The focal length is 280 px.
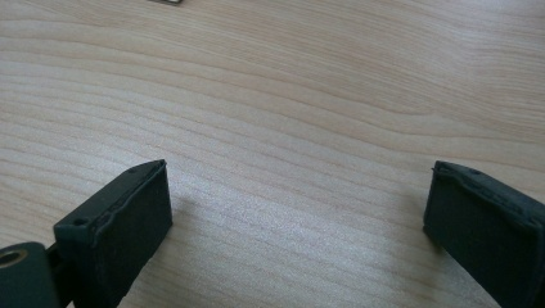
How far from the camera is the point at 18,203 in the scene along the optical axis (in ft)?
0.338

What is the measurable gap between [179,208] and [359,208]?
66 mm

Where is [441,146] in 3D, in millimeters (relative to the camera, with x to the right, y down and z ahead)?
(68, -3, 112)

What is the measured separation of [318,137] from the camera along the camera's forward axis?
114 millimetres

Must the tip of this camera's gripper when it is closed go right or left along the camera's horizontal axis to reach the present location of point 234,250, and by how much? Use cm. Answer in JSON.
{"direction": "left", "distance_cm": 2.2}

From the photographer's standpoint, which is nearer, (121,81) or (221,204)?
(221,204)

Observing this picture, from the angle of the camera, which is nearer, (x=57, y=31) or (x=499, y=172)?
(x=499, y=172)

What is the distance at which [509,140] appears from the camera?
0.371 ft

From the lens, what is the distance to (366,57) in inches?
5.23

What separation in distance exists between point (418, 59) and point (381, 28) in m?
0.025

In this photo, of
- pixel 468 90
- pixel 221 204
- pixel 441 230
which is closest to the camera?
pixel 441 230

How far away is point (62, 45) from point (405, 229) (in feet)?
0.579

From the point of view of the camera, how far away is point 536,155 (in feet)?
0.360

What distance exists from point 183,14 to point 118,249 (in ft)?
0.423

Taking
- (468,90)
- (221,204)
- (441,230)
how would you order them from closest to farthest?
1. (441,230)
2. (221,204)
3. (468,90)

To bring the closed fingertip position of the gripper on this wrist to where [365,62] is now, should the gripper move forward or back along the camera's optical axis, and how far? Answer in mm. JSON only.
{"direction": "forward", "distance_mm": 19}

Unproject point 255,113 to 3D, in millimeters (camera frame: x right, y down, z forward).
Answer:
(-7, -17, 120)

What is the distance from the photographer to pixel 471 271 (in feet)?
0.227

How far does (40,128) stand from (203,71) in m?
0.073

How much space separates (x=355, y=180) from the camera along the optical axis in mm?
106

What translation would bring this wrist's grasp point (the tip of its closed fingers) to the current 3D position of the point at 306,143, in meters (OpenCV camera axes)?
(0.005, -0.011, 0.001)

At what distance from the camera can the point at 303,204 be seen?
10.2cm

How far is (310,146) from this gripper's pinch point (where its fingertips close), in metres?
0.011

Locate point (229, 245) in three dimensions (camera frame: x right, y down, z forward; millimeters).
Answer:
(-15, 32, 96)

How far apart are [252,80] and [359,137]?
0.054 metres

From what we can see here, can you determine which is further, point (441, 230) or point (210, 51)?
point (210, 51)

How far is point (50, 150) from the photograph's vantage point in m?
0.113
